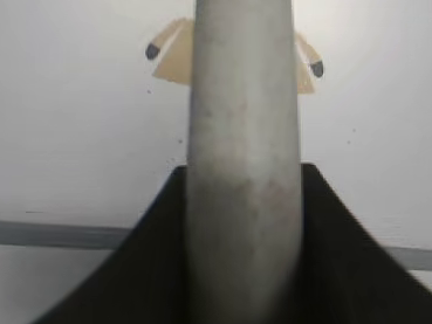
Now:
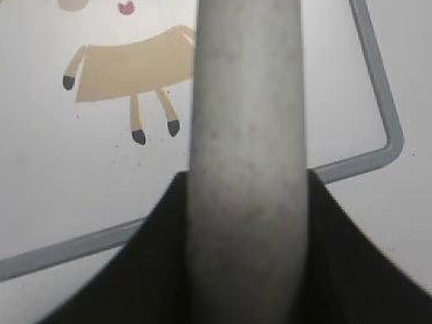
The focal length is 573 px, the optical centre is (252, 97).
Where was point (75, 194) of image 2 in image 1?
[115, 176]
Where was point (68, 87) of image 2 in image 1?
[150, 56]
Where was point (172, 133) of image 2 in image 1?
hidden
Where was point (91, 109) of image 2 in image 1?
[167, 89]
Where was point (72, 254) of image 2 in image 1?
[86, 241]
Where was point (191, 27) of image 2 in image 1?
[305, 38]
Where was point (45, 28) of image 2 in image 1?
out of view
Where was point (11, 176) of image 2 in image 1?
[53, 130]
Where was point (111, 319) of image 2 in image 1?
on the gripper
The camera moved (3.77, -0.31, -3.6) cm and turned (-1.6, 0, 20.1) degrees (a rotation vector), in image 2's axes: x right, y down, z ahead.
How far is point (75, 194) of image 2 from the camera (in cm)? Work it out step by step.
Match in image 1: (115, 176)
Lens distortion: small
Corrected for the turn = (115, 176) rotated by (1.6, 0, -20.1) degrees = (148, 202)
Disparity in x = 148 - 75 = 73 px
Pixels from centre = 148 - 252 = -104 px
Depth = (focal length × move right - pixels from centre × move ahead) / disparity = (573 × 3.77 - (-104) × (-3.6)) / 73 = (2160.21 - 374.4) / 73 = 1785.81 / 73 = 24.5 cm
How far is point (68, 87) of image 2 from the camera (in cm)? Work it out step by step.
Match in image 1: (150, 56)
Lens distortion: small
Corrected for the turn = (150, 56) rotated by (1.6, 0, -20.1) degrees = (139, 78)
Disparity in x = 139 - 68 = 71 px
Pixels from centre = 139 - 252 = -113 px
Depth = (focal length × move right - pixels from centre × move ahead) / disparity = (573 × 3.77 - (-113) × (-3.6)) / 71 = (2160.21 - 406.8) / 71 = 1753.41 / 71 = 24.7 cm
